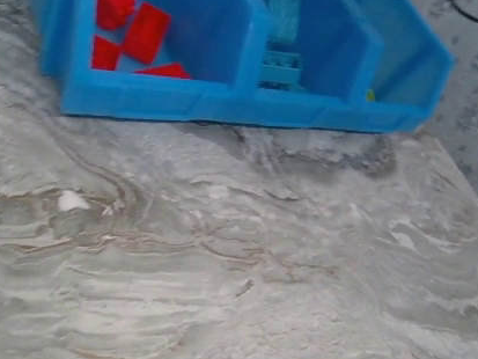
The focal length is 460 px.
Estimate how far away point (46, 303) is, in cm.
28.3
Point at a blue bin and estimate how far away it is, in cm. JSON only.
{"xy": [363, 43], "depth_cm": 44.8}
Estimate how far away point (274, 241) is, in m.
0.404
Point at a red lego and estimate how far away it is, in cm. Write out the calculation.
Location: (149, 26)
Edge pixels: (130, 25), (161, 41)
Size in the image = sqrt((161 - 130)**2 + (41 - 25)**2) = 35 px
Real size ~ 3.2 cm
Depth = focal length * real size / size in the image = 460 * 3.2 / 35 = 42.1 cm
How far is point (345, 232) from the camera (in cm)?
45.8
